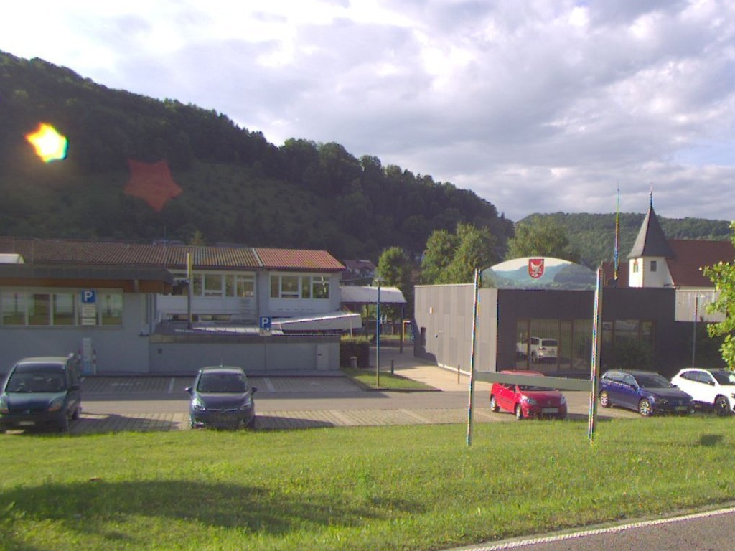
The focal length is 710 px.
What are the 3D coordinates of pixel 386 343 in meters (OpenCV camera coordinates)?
(1.74, 5.77, 62.28)

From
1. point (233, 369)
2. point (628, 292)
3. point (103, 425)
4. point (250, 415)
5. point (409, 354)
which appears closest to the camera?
point (103, 425)

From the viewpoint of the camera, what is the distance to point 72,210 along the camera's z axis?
33754 mm

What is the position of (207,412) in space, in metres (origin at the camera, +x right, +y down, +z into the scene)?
(-4.26, 3.55, 19.39)

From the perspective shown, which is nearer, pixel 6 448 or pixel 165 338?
pixel 6 448

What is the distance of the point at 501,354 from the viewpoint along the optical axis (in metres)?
36.0

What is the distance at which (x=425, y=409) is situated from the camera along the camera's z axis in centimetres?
2352

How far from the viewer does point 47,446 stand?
628 inches

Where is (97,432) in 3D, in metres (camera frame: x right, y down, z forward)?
(-6.49, 3.72, 17.88)

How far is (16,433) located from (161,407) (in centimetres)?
590

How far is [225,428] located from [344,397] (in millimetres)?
8662

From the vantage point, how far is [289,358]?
37.1 m

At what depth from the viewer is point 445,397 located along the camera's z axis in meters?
27.1

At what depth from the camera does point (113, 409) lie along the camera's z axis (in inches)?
903

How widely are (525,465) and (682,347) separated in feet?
109

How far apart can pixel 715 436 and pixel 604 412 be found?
1042 cm

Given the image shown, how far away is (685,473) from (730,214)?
12024 millimetres

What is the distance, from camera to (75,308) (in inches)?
1317

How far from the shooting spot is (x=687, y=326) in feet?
121

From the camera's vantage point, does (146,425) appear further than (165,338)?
No

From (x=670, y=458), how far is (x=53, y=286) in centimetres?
3022

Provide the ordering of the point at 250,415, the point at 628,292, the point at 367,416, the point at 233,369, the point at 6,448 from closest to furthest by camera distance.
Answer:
the point at 6,448, the point at 250,415, the point at 367,416, the point at 233,369, the point at 628,292
